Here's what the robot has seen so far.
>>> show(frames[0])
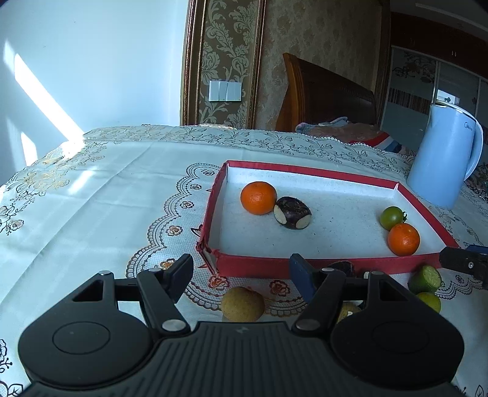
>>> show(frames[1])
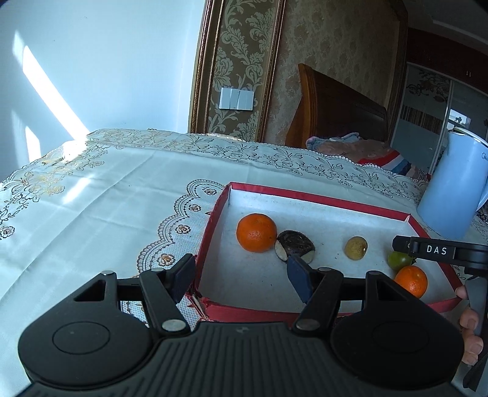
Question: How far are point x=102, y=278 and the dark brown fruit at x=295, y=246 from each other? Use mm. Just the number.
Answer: 185

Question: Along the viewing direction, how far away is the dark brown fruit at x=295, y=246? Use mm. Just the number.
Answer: 226

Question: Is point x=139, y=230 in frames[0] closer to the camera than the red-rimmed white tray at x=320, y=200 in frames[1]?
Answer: yes

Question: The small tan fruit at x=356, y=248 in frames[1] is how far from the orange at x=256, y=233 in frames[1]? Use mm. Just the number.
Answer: 122

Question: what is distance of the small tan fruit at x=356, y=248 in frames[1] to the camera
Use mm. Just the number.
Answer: 240

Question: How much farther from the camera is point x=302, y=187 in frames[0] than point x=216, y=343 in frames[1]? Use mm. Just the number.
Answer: 295

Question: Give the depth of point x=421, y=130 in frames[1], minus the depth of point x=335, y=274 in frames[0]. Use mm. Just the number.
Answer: 2447

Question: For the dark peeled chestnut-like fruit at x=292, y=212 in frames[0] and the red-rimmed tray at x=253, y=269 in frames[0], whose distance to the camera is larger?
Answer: dark peeled chestnut-like fruit

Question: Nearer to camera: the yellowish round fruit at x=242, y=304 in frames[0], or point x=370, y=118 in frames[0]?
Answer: yellowish round fruit at x=242, y=304 in frames[0]

